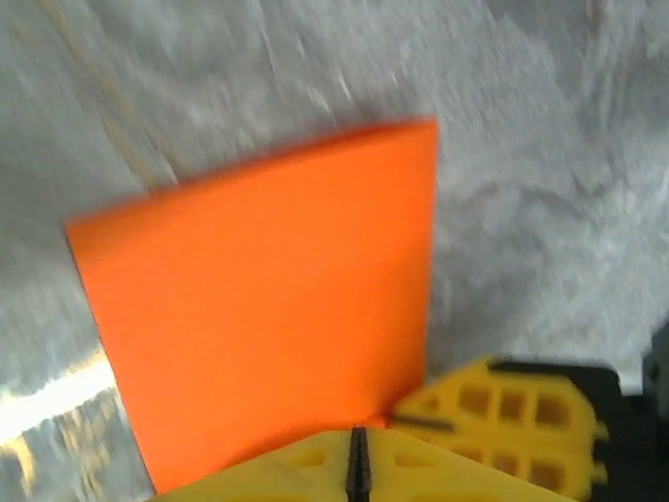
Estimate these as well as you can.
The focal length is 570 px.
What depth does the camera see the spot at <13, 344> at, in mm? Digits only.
106
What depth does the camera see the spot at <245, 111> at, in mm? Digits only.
124
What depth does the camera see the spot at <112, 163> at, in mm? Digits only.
108
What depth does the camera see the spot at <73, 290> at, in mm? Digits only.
110
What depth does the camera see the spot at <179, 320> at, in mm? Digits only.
127
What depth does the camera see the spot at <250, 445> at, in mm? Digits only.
152
